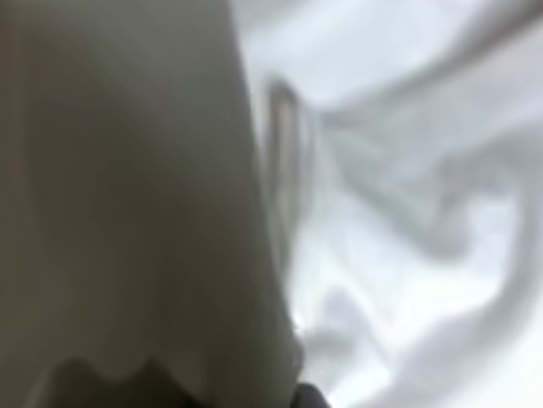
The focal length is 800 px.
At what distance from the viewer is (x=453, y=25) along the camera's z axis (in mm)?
228

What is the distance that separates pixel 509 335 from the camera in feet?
0.680

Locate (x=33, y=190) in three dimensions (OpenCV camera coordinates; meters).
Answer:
(-0.054, -0.003, 0.180)

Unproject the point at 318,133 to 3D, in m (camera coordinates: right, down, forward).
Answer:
(0.012, -0.019, 0.214)

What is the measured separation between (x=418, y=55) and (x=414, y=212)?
0.047 meters

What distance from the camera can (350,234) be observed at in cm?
20.5

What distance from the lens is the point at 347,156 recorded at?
21.6 centimetres

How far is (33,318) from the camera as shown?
17.8cm

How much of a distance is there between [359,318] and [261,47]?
0.251ft

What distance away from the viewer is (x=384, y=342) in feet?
0.671

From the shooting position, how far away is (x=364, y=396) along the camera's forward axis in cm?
20.3

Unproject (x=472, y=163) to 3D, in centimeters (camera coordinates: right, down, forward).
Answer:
(5.4, -1.1, 21.6)

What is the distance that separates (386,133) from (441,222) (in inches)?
1.11

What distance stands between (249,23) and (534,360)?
0.380 feet

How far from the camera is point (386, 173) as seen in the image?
21.4cm

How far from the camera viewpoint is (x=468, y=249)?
0.210 meters

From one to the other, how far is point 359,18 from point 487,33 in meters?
0.038
